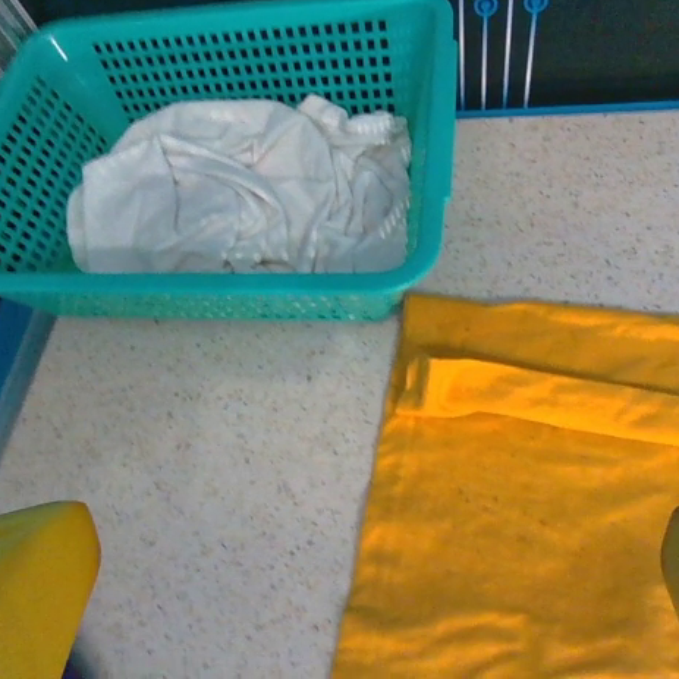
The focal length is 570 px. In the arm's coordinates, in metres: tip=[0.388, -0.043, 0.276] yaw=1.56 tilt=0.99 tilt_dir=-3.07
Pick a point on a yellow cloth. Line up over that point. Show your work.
Yellow cloth: at (549, 433)
Spot straight below the gripper: (433, 614)
Error right in the picture: about 0.076 m
Error up in the picture: about 0.102 m
Picture right, in the arm's axes = (cos(yaw), sin(yaw)) = (cos(1.56), sin(1.56)) = (0.011, 1.000)
Picture up, in the arm's axes = (-sin(yaw), cos(yaw)) = (-1.000, 0.011)
Move = error right * picture right + error up * picture up = 0.076 * (0.011, 1.000) + 0.102 * (-1.000, 0.011) = (-0.101, 0.077) m
New position = tip + move = (0.388, -0.043) + (-0.101, 0.077) = (0.287, 0.034) m
Distance to move = sqrt((-0.101)^2 + 0.077^2) = 0.127 m
Already lined up (within 0.02 m)? 0.127 >= 0.02, so no
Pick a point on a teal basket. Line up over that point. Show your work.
Teal basket: at (373, 52)
Spot straight below the gripper: (433, 614)
Error right in the picture: about -0.027 m
Error up in the picture: about 0.392 m
Picture right, in the arm's axes = (cos(yaw), sin(yaw)) = (cos(1.56), sin(1.56)) = (0.011, 1.000)
Picture up, in the arm's axes = (-sin(yaw), cos(yaw)) = (-1.000, 0.011)
Move = error right * picture right + error up * picture up = -0.027 * (0.011, 1.000) + 0.392 * (-1.000, 0.011) = (-0.392, -0.023) m
New position = tip + move = (0.388, -0.043) + (-0.392, -0.023) = (-0.004, -0.066) m
Distance to move = sqrt((-0.392)^2 + (-0.023)^2) = 0.393 m
Already lined up (within 0.02 m)? 0.393 >= 0.02, so no
